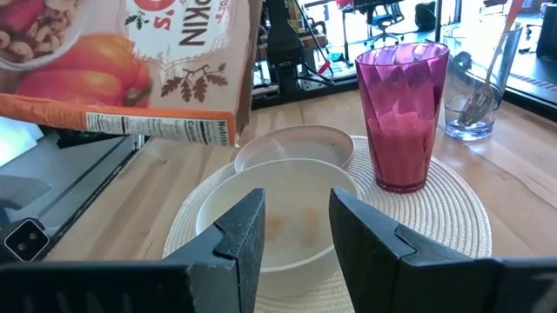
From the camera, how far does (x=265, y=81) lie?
66.2cm

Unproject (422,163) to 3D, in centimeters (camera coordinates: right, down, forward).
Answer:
(14.2, 0.6, 28.0)

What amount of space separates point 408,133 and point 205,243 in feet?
0.81

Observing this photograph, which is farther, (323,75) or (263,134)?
(323,75)

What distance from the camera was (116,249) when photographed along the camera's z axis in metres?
0.30

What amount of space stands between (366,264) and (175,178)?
35.8 cm

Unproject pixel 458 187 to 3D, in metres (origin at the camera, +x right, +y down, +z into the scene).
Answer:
(0.180, 0.030, 0.283)

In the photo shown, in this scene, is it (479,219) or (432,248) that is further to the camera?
(479,219)

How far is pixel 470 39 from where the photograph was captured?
327 millimetres

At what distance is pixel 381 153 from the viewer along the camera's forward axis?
291mm

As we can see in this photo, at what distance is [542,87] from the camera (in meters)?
0.41

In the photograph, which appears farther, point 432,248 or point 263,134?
point 263,134

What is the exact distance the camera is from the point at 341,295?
0.22 metres

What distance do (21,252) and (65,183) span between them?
0.493 feet

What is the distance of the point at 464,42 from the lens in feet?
1.09

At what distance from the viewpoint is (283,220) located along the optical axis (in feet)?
0.95

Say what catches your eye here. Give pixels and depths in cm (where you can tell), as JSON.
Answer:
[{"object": "clear glass", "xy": [474, 83]}, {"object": "bowl", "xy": [278, 216], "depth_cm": 29.6}]

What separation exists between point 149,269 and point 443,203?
294 mm
